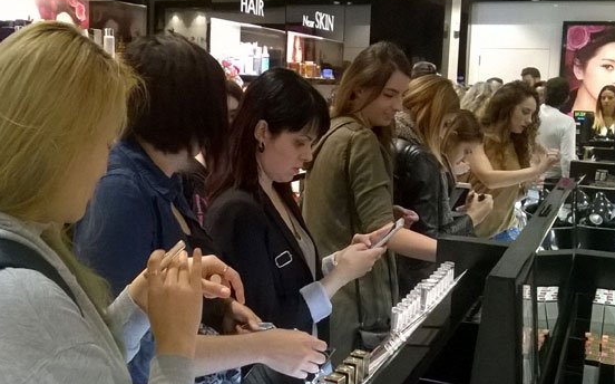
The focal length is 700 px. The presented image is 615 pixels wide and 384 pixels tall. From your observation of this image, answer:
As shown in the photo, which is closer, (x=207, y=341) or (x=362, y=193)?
(x=207, y=341)

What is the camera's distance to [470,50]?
9894 millimetres

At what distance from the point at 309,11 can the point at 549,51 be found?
4.55 m

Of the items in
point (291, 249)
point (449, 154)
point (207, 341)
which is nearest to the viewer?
point (207, 341)

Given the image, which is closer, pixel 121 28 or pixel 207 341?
pixel 207 341

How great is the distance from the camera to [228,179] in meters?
1.70

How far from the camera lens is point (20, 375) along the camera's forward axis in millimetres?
667

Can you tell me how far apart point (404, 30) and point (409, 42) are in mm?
187

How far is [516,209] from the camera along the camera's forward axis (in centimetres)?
371

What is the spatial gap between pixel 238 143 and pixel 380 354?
70 cm

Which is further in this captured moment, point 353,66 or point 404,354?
point 353,66

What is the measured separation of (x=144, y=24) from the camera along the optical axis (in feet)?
13.5

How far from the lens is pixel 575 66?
9.25m

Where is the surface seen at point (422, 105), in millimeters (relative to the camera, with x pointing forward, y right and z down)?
(2644, 436, -327)

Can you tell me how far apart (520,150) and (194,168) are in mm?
2742

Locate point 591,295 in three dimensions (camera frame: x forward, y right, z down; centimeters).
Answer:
(208, 84, 30)

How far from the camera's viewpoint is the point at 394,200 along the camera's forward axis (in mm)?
2494

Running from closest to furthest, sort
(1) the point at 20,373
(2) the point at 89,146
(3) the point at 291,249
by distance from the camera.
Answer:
(1) the point at 20,373 → (2) the point at 89,146 → (3) the point at 291,249

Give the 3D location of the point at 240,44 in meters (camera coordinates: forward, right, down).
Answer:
(5.37, -0.52, -1.13)

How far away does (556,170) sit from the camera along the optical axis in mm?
5489

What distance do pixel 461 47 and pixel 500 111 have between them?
20.8 feet

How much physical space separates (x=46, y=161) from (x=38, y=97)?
0.07m

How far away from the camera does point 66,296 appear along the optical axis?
0.73 meters
